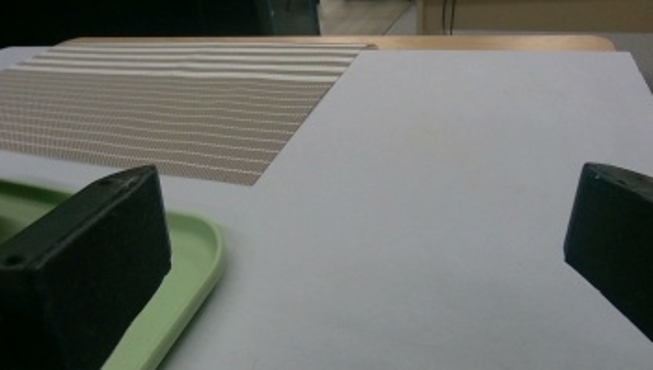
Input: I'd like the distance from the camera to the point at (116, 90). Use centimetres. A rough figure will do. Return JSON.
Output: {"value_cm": 42}
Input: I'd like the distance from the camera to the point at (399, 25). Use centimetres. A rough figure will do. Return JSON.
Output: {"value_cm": 267}
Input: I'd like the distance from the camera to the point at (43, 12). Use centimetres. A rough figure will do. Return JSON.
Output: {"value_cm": 117}
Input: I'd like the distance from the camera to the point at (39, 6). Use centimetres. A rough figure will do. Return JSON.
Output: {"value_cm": 116}
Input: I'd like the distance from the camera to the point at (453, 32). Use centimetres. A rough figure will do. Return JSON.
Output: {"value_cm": 145}
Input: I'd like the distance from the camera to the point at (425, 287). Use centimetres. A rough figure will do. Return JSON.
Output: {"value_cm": 18}
